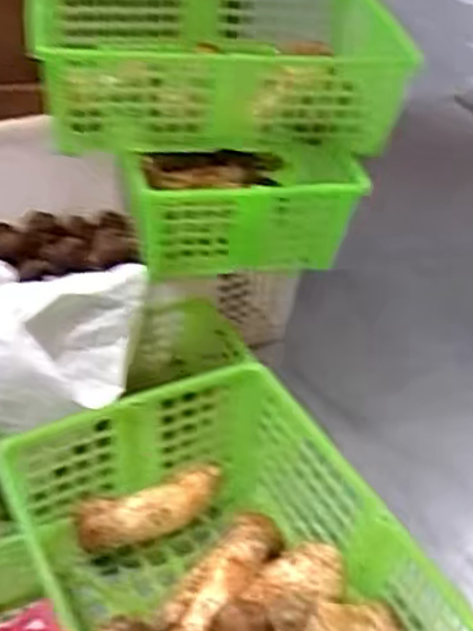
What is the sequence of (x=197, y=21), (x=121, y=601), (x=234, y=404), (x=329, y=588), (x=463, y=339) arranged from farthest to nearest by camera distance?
(x=463, y=339), (x=197, y=21), (x=234, y=404), (x=121, y=601), (x=329, y=588)

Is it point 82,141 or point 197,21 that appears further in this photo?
point 197,21

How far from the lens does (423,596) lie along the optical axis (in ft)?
1.729

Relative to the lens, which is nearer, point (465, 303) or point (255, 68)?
point (255, 68)

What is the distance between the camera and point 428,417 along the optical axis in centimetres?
90.3

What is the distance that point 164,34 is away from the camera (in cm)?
91.3

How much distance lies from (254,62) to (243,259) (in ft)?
0.629

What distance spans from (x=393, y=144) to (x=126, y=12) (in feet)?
3.231

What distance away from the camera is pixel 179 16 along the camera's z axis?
902 mm

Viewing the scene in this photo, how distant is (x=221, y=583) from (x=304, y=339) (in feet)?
1.667

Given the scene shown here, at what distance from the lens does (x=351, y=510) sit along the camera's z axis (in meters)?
0.577

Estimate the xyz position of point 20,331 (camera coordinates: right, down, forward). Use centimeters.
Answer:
(-18.7, 1.4, 72.5)

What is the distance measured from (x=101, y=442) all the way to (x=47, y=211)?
0.528m

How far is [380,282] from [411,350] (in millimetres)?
129

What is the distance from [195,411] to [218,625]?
0.617ft

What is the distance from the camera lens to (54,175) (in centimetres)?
103.2

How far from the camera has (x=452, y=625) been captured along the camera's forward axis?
519 millimetres

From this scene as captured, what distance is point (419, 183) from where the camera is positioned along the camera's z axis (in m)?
1.761

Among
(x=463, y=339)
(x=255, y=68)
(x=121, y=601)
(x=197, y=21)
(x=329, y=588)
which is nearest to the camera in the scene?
(x=329, y=588)

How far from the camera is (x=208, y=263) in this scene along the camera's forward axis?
2.698 ft

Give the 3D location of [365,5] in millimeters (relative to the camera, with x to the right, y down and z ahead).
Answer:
(146, -350, 940)

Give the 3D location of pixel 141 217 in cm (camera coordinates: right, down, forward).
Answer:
(-8.8, -9.1, 76.9)

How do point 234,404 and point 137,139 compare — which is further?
point 137,139
